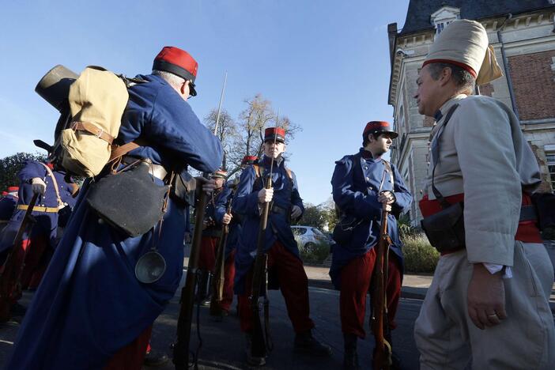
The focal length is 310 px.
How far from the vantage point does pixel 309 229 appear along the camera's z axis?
16203mm

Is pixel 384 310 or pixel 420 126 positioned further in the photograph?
pixel 420 126

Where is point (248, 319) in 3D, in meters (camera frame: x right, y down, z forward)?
(-0.27, 1.26, 2.92)

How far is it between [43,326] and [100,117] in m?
0.94

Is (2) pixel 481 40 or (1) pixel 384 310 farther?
(1) pixel 384 310

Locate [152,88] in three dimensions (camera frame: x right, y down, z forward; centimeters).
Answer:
(-68, -52, 169)

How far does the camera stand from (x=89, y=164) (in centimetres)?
140

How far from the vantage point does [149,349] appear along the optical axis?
278cm

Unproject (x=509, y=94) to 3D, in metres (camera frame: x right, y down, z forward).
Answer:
(12.15, -4.74, 16.31)

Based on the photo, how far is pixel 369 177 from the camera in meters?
3.17

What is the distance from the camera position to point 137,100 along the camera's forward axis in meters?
1.64

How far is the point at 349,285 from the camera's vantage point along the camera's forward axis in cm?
280

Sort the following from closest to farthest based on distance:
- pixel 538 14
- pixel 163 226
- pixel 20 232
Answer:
pixel 163 226 → pixel 20 232 → pixel 538 14

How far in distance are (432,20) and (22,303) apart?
22.2 metres

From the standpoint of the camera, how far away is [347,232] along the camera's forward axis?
2.93 metres

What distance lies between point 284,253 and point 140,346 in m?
1.81

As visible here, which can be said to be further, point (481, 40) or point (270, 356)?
point (270, 356)

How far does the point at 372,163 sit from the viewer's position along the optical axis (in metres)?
3.28

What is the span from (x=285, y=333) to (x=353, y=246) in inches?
60.2

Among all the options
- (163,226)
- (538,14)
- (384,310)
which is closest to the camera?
(163,226)

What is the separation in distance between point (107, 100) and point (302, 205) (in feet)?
8.39

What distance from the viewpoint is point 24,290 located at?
18.1ft

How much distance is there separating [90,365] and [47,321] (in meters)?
0.26
